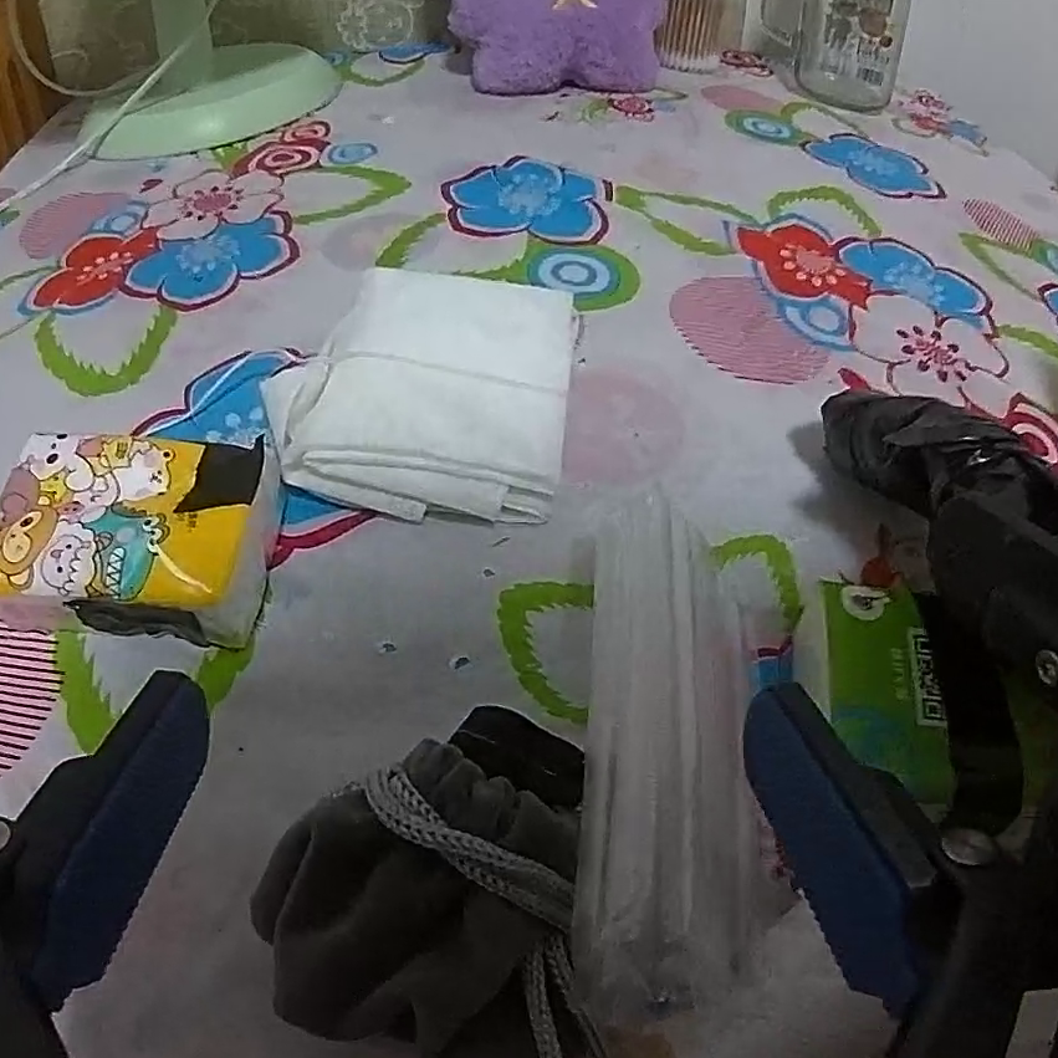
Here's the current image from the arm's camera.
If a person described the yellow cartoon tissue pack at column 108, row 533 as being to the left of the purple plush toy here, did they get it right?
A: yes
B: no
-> A
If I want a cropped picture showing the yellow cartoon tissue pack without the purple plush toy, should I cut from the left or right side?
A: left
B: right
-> B
